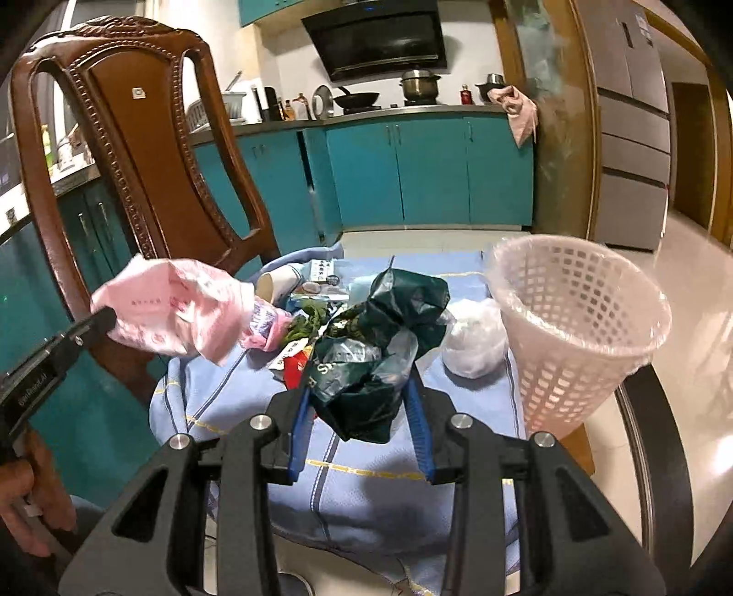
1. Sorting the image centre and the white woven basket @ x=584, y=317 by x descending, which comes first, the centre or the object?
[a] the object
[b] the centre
[a]
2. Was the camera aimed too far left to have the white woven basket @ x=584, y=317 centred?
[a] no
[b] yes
[b]
